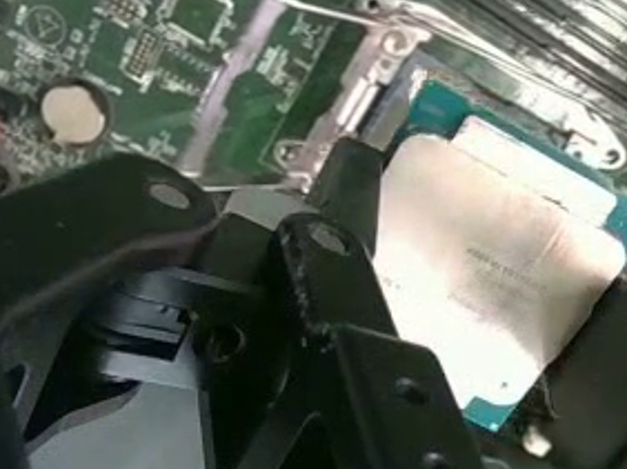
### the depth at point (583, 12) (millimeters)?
I'd say 273 mm.

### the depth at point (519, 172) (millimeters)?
I'd say 137 mm.

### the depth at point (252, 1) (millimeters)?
I'd say 286 mm.

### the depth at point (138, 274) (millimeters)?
I'd say 100 mm.

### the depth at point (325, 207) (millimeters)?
I'd say 128 mm.

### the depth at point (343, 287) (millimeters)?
I'd say 103 mm.

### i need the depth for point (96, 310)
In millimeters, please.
Roughly 103 mm.

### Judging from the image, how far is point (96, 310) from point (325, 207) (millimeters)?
That's roughly 38 mm.

